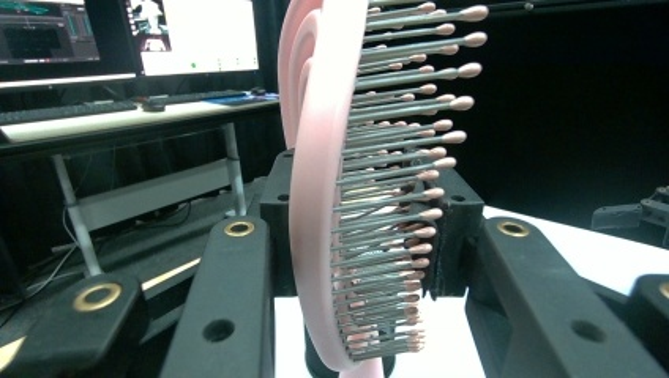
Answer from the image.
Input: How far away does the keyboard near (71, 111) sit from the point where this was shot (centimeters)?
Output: 121.5
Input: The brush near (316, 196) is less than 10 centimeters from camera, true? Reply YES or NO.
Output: YES
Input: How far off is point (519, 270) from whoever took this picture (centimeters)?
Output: 6.5
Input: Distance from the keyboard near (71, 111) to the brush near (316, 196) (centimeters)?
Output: 150.5
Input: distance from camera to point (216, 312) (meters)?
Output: 0.054
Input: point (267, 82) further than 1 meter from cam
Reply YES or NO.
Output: YES
